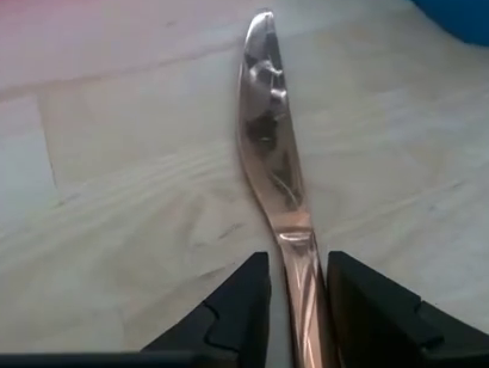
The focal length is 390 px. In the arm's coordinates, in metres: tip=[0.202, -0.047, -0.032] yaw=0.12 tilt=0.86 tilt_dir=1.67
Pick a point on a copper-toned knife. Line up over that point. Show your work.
Copper-toned knife: at (270, 122)
Where the gripper would land: (292, 265)
Error right in the image ≈ -0.007 m
Error up in the image ≈ 0.042 m
Image right, in the arm's axes = (cos(yaw), sin(yaw)) = (cos(0.12), sin(0.12)) = (0.993, 0.120)
Image up, in the arm's axes = (-sin(yaw), cos(yaw)) = (-0.120, 0.993)
Move = error right · image right + error up · image up = -0.007 · (0.993, 0.120) + 0.042 · (-0.120, 0.993) = (-0.012, 0.041) m
New position = tip + move = (0.202, -0.047) + (-0.012, 0.041) = (0.190, -0.006) m
Distance to move = √((-0.012)² + 0.041²) = 0.043 m
Lined up already (within 0.02 m)? 0.043 ≥ 0.02, so no
